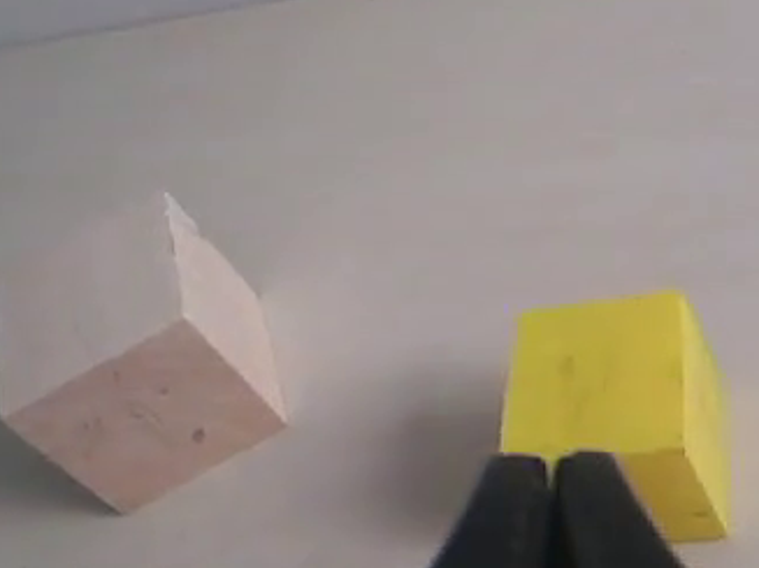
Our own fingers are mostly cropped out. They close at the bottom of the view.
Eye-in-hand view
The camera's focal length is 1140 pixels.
fingertip plane to the small cube at (135,348): 0.28 meters
finger-to-yellow cube at (611,376) gap: 0.25 meters
left or right from the jaws to the small cube at (135,348): left
